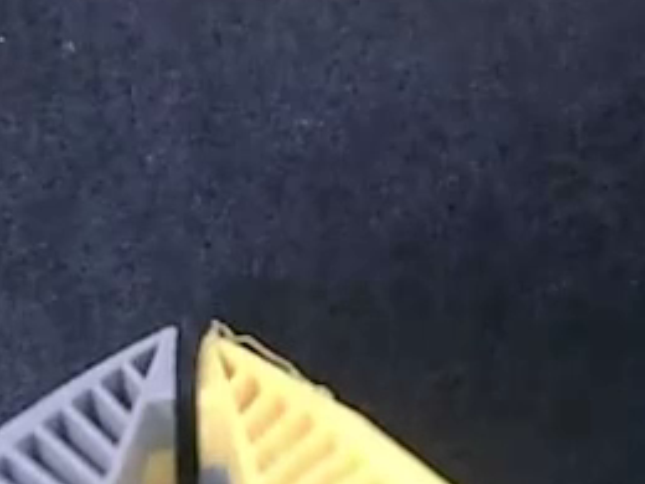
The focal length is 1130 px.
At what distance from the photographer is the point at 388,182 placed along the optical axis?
0.448 ft

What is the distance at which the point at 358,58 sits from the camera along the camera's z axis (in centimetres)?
13.7

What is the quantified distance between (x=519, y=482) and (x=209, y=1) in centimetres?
6.9

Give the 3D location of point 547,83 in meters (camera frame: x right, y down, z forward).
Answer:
(0.027, -0.019, 0.136)

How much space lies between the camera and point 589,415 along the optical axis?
13.5 cm

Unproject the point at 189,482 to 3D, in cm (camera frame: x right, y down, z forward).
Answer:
(-1.5, 2.7, 12.9)

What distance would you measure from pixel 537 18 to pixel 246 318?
0.05 m

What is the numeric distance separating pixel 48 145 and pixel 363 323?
0.147 feet

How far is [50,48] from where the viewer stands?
0.14 metres

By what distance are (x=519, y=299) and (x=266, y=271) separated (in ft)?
0.10

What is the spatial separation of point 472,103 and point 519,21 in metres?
0.01

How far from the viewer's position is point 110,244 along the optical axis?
0.454 feet

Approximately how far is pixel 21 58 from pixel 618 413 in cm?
8.4

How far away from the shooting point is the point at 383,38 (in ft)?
0.45

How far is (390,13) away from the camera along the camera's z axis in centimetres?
13.7

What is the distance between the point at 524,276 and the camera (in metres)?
0.14

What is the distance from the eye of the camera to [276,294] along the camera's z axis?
0.14m

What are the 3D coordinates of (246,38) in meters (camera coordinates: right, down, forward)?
(-0.009, -0.025, 0.137)
